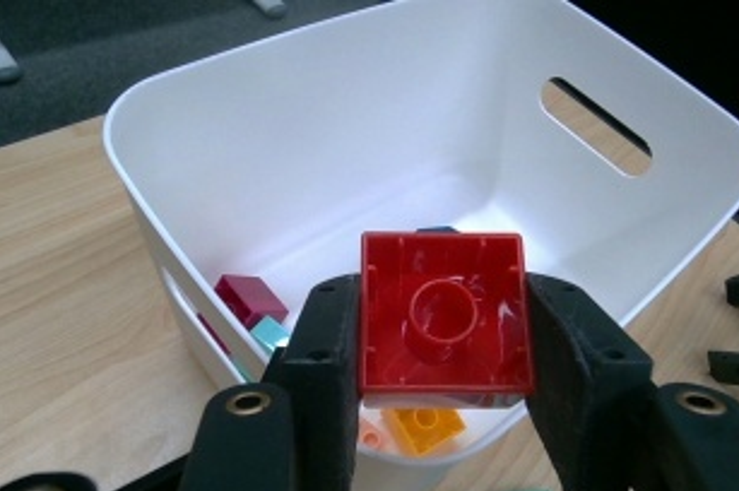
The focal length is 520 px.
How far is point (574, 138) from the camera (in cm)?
32.4
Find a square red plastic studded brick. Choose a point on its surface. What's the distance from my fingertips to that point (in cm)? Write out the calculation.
Where the fingertips would meet: pixel (435, 324), depth ≈ 11.4 cm
Square red plastic studded brick: pixel (444, 342), depth ≈ 9.3 cm
Forward = object depth - fingertip depth = 9.3 - 11.4 = -2.1 cm
Right of the fingertips ≈ 0.0 cm
Down from the fingertips ≈ 0.2 cm
Total distance = √(forward² + right² + down²) = √((-2.1)² + 0.0² + 0.2²) = 2.1 cm
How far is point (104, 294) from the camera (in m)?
0.304
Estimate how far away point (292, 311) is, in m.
0.313
